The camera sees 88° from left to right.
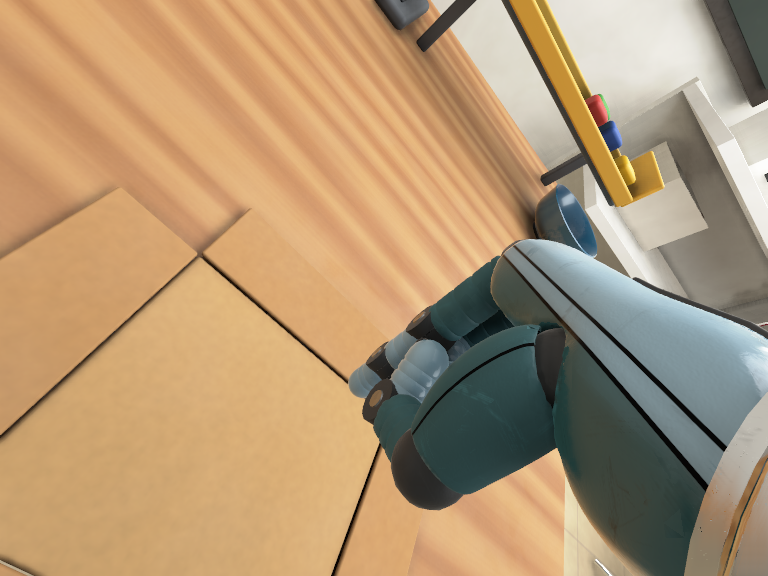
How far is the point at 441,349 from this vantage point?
0.401 feet

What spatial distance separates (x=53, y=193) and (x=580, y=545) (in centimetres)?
245.9

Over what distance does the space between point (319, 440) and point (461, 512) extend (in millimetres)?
137

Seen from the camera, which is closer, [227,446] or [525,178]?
[227,446]

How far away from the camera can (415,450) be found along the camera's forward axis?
0.294 feet

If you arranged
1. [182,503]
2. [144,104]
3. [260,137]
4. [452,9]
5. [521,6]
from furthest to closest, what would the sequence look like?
[452,9] → [521,6] → [260,137] → [144,104] → [182,503]

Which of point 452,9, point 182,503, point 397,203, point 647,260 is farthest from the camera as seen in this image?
point 647,260

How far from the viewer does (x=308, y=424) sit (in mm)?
229

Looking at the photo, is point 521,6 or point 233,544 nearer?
point 233,544

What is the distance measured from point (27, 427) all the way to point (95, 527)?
0.151 ft

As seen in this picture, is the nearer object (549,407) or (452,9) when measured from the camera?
(549,407)

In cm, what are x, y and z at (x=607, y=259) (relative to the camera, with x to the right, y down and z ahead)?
(165.0, -21.0, 293.5)

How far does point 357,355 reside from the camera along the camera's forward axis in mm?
270

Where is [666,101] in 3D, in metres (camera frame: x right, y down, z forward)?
(1.563, -1.032, 2.199)

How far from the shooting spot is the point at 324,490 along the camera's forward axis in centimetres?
22.2

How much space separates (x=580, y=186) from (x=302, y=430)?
2884 mm

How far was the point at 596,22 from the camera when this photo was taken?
2.24 m

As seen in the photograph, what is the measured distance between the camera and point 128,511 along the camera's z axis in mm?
161

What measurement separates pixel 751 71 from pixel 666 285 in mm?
1201

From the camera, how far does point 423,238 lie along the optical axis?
1.275 ft

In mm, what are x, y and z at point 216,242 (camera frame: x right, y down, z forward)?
(-96, -26, 228)

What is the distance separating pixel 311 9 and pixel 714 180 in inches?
112.89

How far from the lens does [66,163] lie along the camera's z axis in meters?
0.20
